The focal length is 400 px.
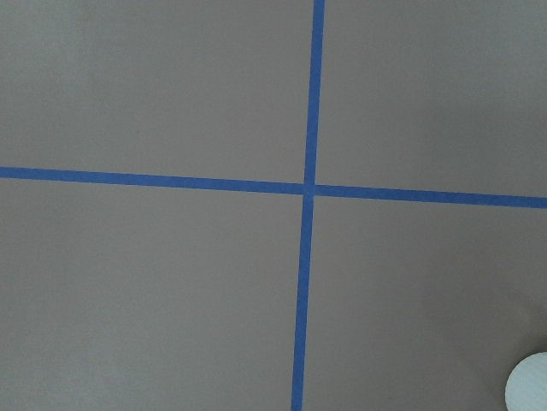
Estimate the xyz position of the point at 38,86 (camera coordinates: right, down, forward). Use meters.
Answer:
(-0.213, -0.110, 0.359)

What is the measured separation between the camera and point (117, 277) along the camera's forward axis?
0.357 meters

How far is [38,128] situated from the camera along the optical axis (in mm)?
359

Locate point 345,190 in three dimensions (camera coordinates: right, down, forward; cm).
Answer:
(6.4, -1.5, 35.5)

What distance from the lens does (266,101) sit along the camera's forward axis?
1.168 ft

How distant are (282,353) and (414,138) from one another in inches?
8.83

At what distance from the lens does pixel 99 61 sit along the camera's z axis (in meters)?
0.358

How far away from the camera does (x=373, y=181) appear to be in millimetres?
354

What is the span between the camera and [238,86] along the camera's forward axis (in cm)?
35.6

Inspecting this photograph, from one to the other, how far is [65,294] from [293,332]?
0.208 meters

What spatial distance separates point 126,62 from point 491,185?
344mm

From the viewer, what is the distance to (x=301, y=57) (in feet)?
1.168

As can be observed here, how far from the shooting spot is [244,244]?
1.167 feet

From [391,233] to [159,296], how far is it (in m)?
0.215

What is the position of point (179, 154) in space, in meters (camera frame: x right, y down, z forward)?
(-0.084, -0.048, 0.357)

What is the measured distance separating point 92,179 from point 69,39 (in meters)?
0.128

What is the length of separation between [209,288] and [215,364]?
2.65 inches

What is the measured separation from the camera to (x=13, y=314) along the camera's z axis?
358mm
